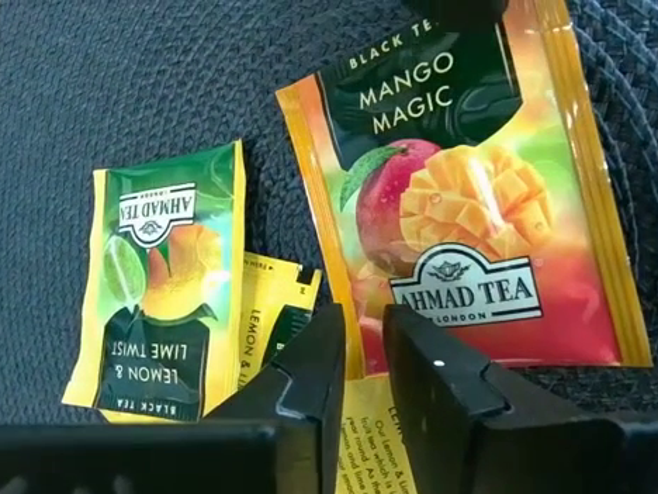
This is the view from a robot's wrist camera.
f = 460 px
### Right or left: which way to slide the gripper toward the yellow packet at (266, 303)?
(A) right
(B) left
B

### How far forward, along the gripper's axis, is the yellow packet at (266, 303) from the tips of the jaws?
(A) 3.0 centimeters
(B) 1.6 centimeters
B

